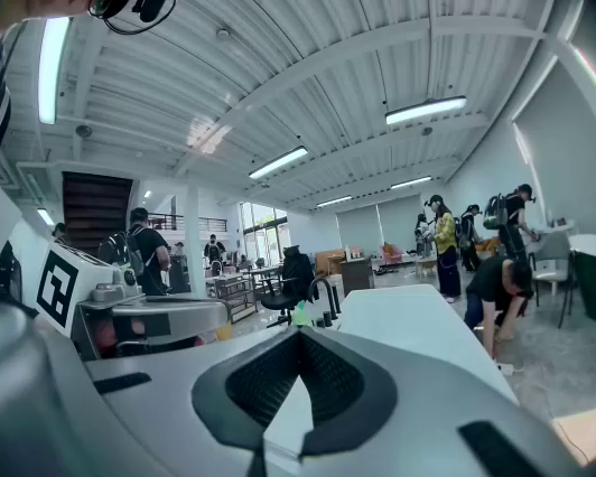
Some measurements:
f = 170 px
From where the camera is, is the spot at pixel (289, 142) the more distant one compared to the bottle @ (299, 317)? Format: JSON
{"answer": true}
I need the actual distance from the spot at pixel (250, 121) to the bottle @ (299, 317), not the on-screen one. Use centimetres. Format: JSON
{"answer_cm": 239.8}
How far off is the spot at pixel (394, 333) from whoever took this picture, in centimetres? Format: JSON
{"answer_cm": 66.6}
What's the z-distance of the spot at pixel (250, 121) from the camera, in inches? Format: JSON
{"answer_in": 77.5}
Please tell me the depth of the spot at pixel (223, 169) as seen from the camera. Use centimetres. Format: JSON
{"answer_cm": 297.7}
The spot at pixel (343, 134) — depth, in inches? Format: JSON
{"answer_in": 97.4}
